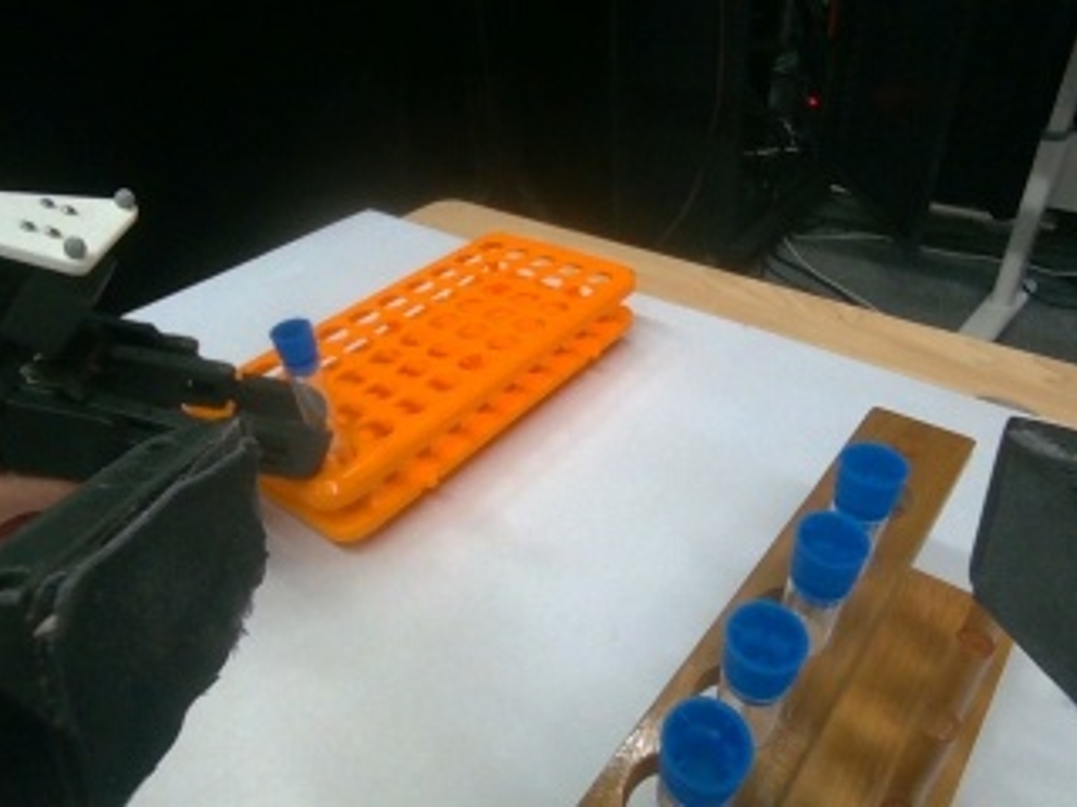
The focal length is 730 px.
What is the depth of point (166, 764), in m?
0.265
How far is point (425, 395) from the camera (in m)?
0.359
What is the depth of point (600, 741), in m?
0.259
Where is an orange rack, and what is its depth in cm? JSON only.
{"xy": [445, 354], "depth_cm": 40.0}
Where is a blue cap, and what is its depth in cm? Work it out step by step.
Pixel: (708, 748)
Edges: (661, 751), (752, 751)
Span in pixels = 752 - 661 = 91 px
Physical span ~ 1.6 cm
Depth = focal length * physical span / span in pixels = 730 * 1.6 / 91 = 12.8 cm
